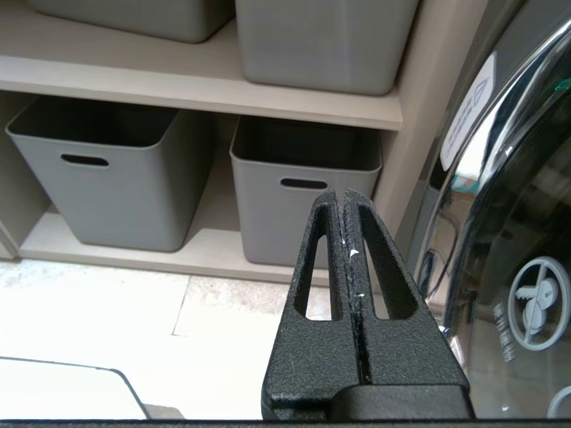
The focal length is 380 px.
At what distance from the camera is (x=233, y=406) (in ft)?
2.230

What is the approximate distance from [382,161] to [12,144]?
2.306 ft

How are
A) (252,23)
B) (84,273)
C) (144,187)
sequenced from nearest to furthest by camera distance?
(252,23) < (144,187) < (84,273)

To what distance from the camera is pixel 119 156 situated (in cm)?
64.4

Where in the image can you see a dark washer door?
(570, 238)

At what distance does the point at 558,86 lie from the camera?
0.203 meters

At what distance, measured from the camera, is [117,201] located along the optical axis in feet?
2.407

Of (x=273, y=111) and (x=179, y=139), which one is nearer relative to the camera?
(x=273, y=111)

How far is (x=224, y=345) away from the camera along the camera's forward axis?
75.0 centimetres

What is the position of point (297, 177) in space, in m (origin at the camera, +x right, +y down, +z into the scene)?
(0.020, -0.061, 0.637)

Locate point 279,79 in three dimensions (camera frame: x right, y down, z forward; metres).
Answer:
(-0.009, -0.198, 0.563)

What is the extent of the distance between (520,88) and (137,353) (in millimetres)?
743

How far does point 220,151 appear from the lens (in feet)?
3.414

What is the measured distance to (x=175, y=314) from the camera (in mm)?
788

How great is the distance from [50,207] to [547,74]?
0.976m

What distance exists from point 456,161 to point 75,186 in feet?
2.159

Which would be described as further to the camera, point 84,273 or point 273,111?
point 84,273

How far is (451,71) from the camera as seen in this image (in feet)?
1.345
